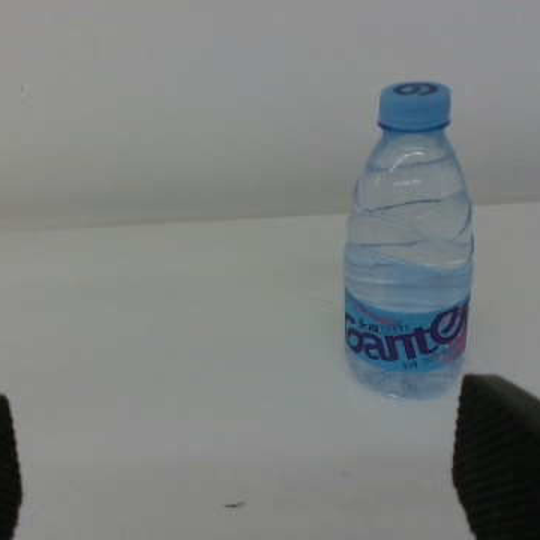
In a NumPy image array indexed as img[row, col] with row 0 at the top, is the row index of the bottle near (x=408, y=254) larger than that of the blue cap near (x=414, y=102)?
yes

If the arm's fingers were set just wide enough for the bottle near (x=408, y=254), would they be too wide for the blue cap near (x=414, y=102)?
yes

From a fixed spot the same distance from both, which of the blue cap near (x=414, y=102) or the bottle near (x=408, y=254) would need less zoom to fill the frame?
the bottle

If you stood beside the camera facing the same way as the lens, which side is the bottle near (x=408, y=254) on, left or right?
right

